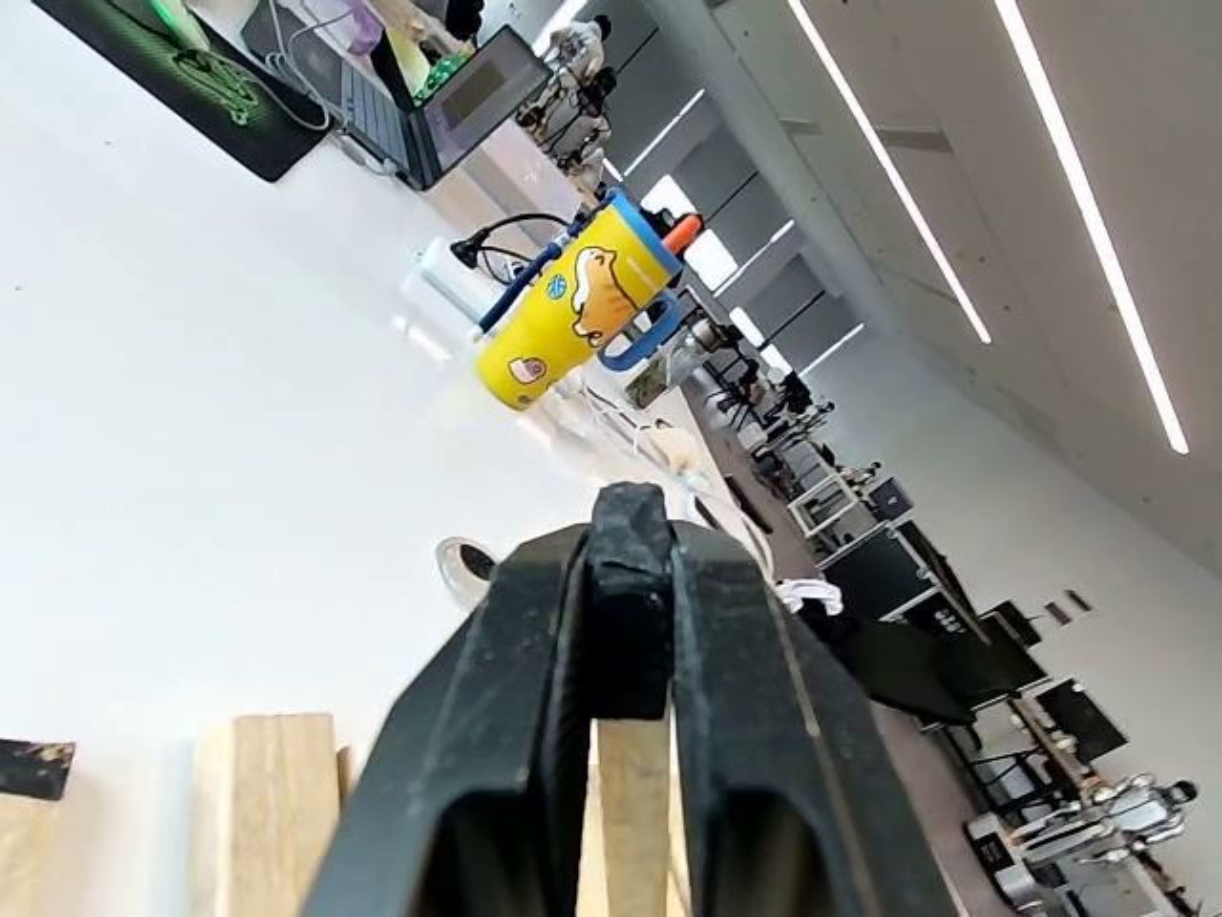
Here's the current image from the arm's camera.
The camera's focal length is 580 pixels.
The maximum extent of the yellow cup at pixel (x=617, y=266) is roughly 20.2 cm.
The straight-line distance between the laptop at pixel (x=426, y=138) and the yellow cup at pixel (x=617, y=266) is 59.7 cm.
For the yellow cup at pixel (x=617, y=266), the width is 8.1 cm.
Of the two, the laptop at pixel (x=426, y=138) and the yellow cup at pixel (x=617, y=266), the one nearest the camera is the yellow cup.
